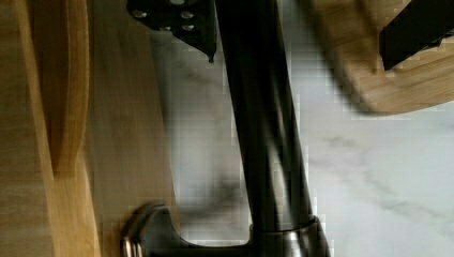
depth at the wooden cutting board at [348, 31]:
18.5 centimetres
